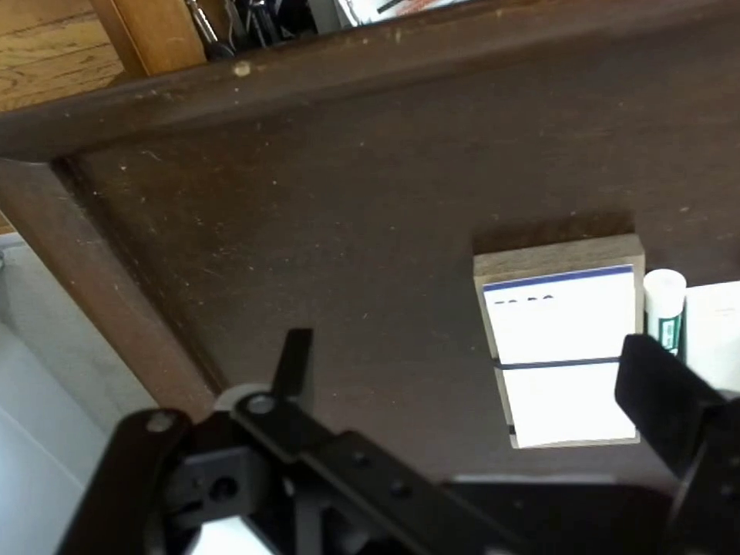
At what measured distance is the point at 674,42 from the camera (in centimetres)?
22.2

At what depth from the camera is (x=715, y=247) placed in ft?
0.931

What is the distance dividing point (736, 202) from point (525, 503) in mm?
239

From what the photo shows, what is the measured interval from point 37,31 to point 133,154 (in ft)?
2.911

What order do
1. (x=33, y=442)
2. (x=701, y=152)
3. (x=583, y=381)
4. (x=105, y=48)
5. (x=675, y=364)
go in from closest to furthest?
(x=675, y=364)
(x=701, y=152)
(x=583, y=381)
(x=105, y=48)
(x=33, y=442)

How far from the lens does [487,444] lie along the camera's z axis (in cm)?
42.5

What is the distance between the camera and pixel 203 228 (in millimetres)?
317

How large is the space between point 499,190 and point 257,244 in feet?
0.447

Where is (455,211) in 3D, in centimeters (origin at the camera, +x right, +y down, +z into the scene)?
(4.3, -3.3, 28.8)

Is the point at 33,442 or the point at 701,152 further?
the point at 33,442

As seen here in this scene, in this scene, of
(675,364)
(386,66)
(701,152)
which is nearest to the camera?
(675,364)

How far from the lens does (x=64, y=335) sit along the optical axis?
1509 millimetres

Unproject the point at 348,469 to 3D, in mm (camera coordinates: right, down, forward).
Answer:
(-3, 30, 88)

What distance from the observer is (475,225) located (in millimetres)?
292

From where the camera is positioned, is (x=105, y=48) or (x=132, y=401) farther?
(x=132, y=401)

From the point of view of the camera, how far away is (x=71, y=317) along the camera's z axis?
1.457 metres

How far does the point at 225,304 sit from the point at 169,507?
26.4 centimetres

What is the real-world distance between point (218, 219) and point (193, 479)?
8.62 inches

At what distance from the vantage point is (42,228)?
11.82 inches

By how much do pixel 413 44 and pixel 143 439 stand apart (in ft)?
0.550

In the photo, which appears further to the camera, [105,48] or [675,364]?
[105,48]

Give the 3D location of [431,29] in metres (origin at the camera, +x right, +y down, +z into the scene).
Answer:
(0.022, -0.089, 0.204)

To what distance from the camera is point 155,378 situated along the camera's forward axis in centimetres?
37.9
